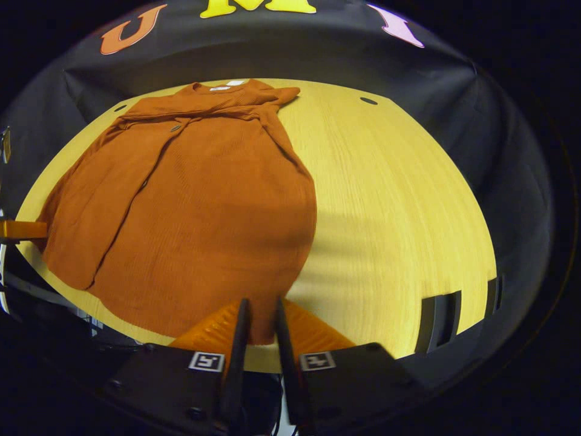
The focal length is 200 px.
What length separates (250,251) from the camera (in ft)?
0.528

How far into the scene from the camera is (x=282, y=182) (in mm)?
207

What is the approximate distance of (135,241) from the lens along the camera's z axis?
14.6 cm

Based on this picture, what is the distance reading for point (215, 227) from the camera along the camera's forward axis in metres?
0.168

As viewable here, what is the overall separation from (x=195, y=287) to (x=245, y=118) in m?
0.289

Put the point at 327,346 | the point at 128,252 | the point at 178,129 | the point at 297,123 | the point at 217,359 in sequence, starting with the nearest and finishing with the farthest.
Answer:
the point at 217,359, the point at 327,346, the point at 128,252, the point at 178,129, the point at 297,123

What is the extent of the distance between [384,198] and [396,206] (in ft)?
0.061

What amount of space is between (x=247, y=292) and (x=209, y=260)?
0.045 meters

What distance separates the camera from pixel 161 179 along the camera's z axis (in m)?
0.192

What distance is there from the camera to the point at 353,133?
0.299 meters

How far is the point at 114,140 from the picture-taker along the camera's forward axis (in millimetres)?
236

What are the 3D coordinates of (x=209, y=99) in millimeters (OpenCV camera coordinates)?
(-148, -271, 292)

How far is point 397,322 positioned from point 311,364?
0.130 m

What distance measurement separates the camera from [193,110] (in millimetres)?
266

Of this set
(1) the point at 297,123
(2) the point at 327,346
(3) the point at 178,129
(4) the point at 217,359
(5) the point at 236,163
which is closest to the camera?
(4) the point at 217,359

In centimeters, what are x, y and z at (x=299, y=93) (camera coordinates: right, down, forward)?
(3.9, -36.2, 40.6)

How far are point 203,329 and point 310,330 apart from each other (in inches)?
2.41

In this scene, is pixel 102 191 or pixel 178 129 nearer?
pixel 102 191

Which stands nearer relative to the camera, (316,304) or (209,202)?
(316,304)

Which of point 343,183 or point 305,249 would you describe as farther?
point 343,183

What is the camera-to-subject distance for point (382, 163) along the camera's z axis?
0.854 feet

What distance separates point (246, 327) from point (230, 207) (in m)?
0.126

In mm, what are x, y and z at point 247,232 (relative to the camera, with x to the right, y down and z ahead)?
(-38, 14, 170)
